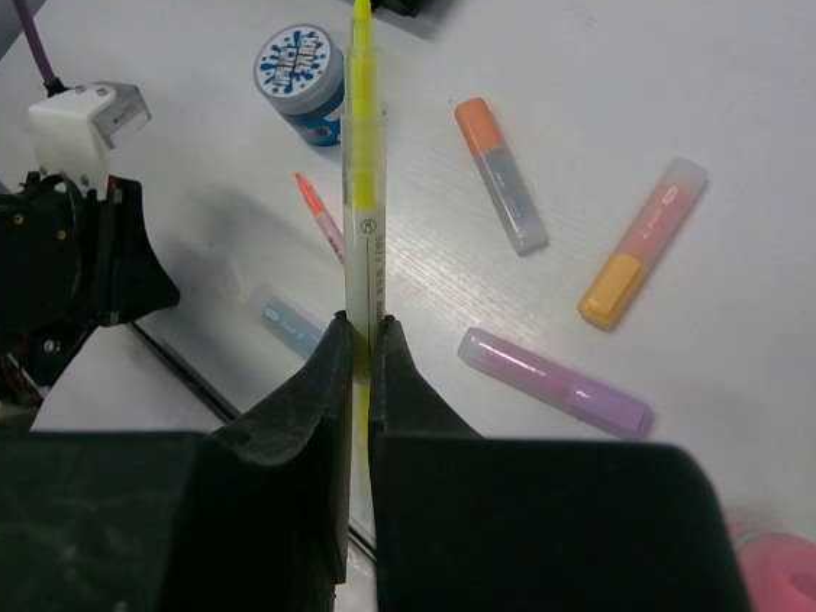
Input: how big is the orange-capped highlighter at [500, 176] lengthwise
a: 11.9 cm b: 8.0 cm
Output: a
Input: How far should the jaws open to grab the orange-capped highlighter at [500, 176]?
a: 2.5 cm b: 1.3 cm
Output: a
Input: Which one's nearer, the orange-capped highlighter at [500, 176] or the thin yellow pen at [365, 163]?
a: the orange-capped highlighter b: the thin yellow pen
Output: b
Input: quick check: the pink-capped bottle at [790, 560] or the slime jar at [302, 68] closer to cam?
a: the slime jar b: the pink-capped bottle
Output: b
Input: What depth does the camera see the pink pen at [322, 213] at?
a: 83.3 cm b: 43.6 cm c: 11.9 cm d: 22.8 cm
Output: b
